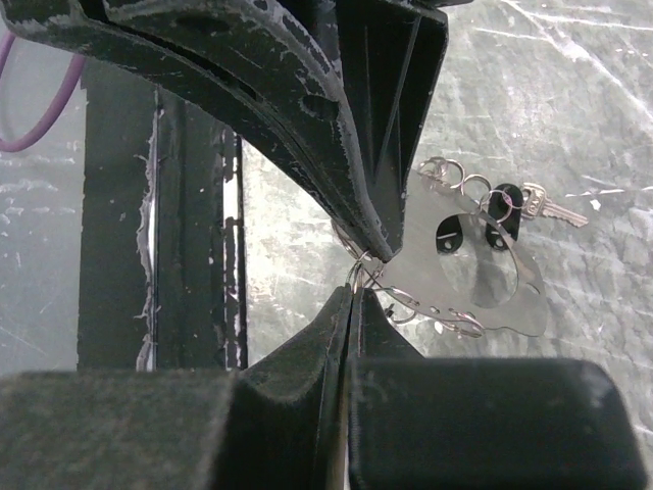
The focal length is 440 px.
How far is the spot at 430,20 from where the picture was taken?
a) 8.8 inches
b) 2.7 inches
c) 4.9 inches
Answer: c)
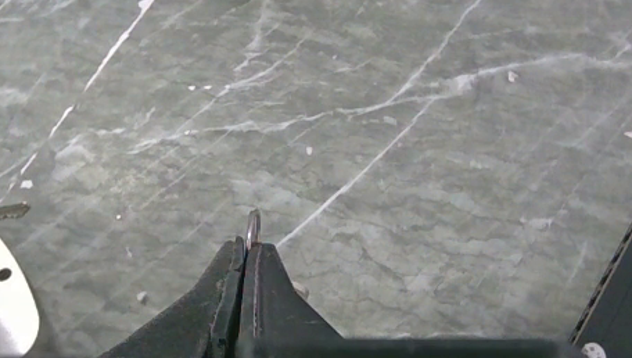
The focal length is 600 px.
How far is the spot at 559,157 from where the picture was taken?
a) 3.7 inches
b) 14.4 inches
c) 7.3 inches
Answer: b)
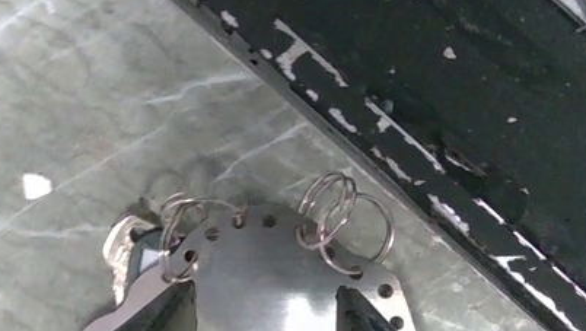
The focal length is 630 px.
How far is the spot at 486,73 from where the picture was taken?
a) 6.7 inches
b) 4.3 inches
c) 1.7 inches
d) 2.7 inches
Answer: a)
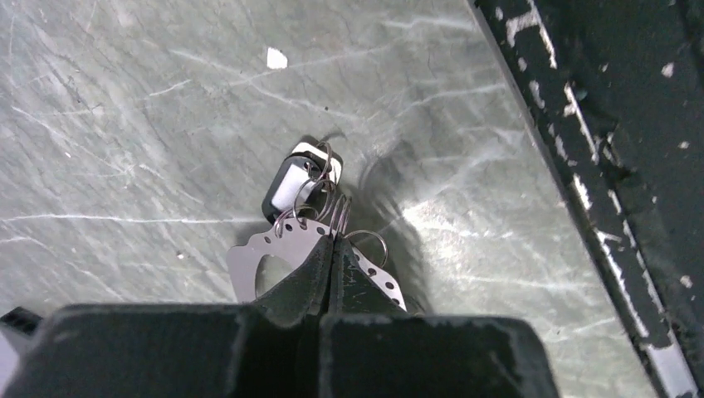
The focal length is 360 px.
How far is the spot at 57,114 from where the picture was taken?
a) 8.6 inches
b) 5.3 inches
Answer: a)
